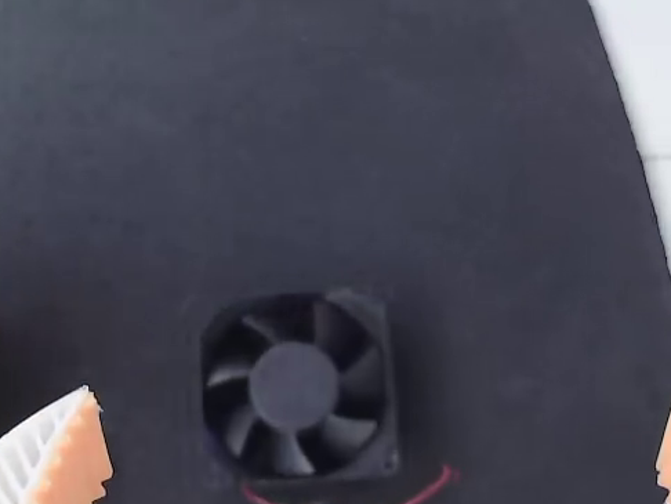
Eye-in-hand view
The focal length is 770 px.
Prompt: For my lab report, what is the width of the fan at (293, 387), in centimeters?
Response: Around 9.2 centimeters, I'd say.

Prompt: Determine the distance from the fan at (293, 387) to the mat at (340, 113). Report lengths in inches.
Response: About 6.8 inches apart.

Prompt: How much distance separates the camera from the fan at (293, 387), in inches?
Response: I'd say 14.1 inches.

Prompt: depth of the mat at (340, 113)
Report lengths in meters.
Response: It's 0.441 meters away.

